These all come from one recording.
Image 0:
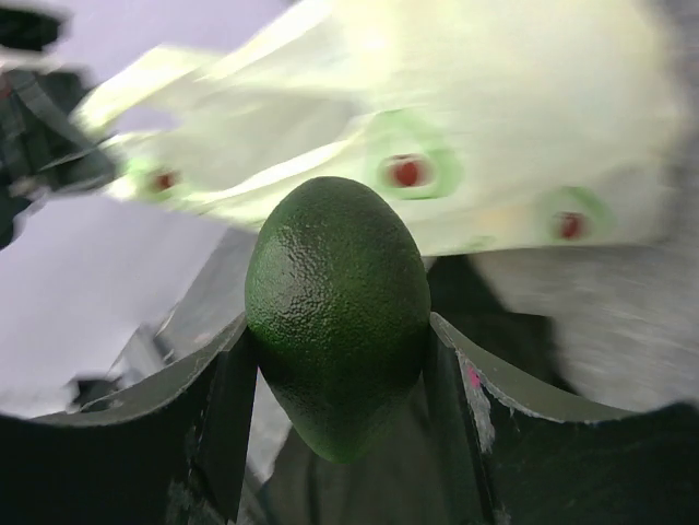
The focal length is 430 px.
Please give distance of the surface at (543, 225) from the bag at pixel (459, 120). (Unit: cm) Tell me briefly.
Somewhere around 14.5 centimetres.
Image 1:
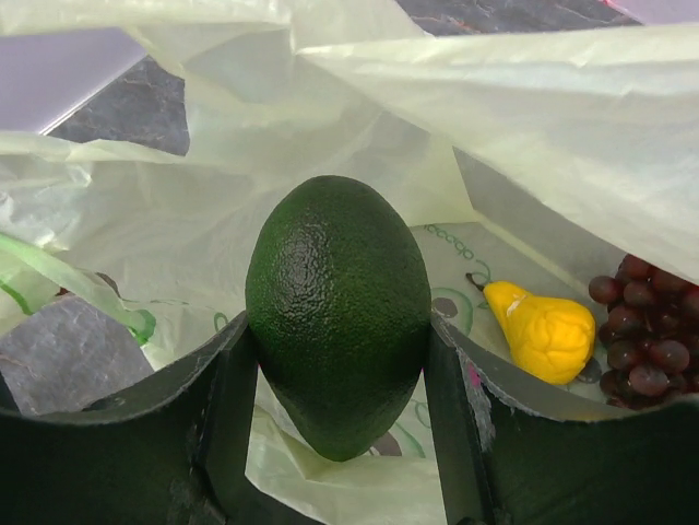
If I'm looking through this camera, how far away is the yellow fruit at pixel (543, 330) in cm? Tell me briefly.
Looks like 29.1 centimetres.
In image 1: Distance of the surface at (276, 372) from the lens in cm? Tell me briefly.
That's 12.6 centimetres.
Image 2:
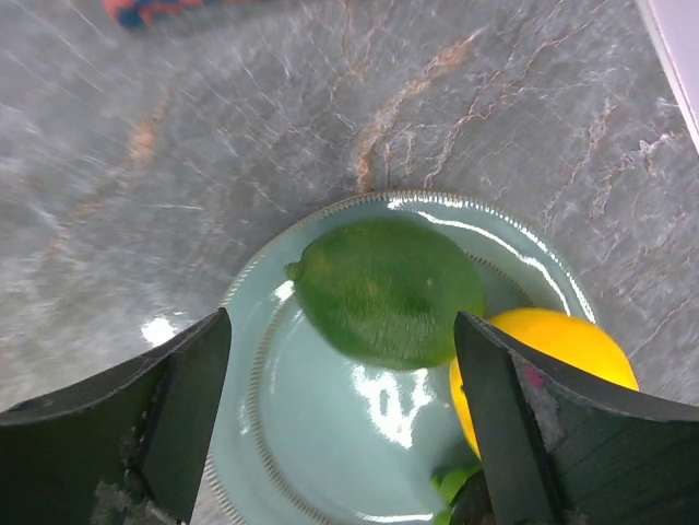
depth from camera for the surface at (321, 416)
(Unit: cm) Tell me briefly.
It's about 23.1 centimetres away.
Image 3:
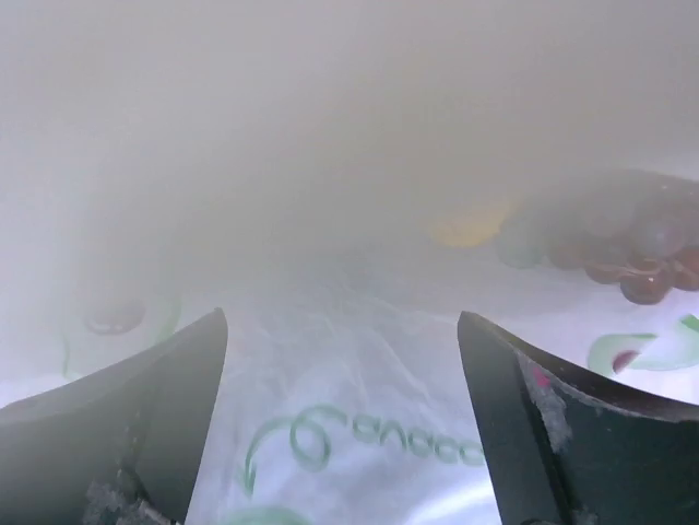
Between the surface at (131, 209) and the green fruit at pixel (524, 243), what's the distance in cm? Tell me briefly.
I get 21.7 centimetres.
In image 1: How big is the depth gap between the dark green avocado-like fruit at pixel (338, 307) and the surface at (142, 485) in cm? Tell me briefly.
Roughly 5.5 centimetres farther from the camera.
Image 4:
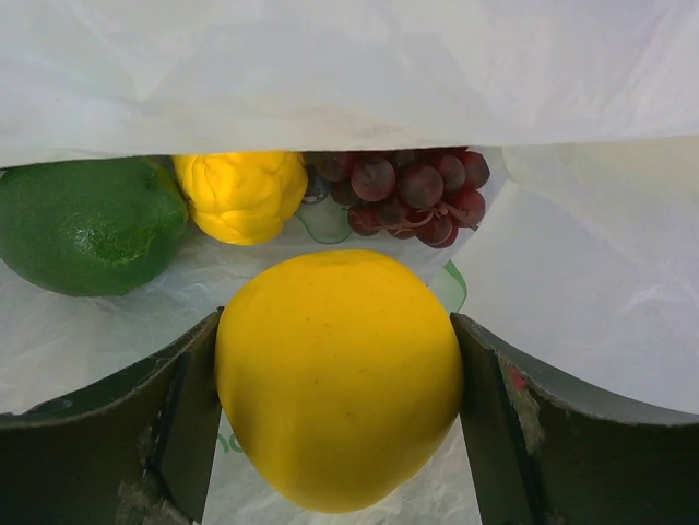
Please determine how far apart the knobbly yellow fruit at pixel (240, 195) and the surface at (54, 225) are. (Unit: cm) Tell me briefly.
I'd say 7.0 centimetres.
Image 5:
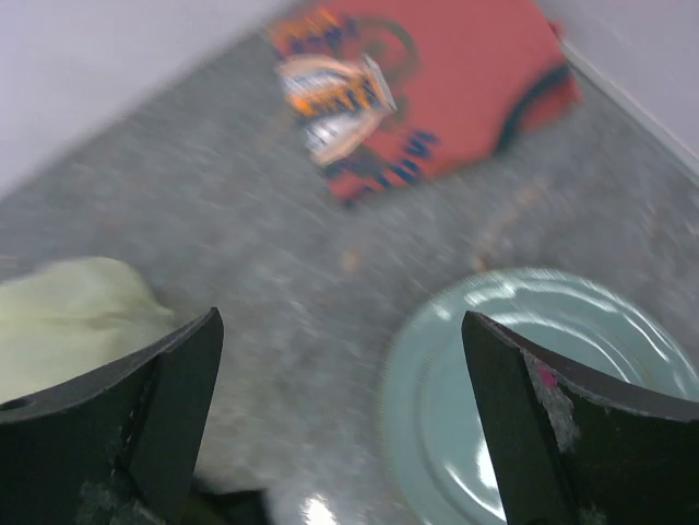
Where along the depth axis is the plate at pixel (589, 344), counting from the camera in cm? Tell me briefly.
The camera is 30.6 centimetres from the plate at pixel (589, 344).
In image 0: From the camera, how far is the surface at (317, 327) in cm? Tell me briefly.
About 11.3 centimetres from the camera.
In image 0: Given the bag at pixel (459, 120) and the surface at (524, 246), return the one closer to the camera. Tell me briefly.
the bag at pixel (459, 120)
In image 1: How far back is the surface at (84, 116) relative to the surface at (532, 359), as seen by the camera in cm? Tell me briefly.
The surface at (84, 116) is 19.9 centimetres farther back.
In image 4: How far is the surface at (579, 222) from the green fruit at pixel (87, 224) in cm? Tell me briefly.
It comes to 28.8 centimetres.
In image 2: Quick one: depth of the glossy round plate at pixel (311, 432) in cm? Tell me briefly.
Roughly 23.1 centimetres from the viewpoint.
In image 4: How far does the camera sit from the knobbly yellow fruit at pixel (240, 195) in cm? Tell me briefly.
18.0 centimetres.
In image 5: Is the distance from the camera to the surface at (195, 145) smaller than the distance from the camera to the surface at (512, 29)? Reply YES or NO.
NO
